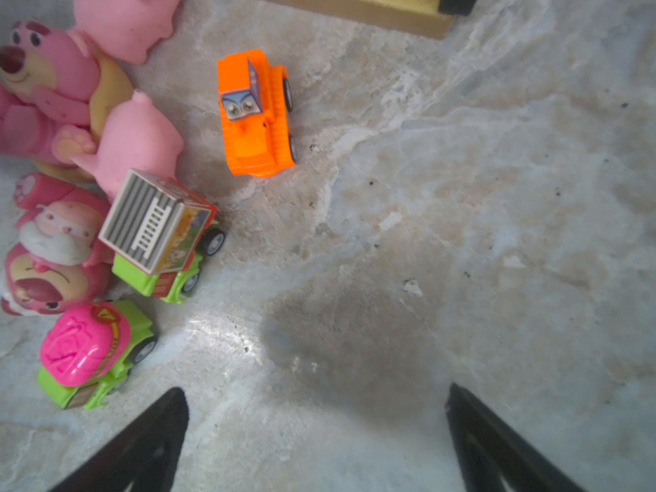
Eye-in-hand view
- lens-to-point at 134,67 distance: 14 centimetres
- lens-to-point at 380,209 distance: 13 centimetres
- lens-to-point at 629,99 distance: 12 centimetres
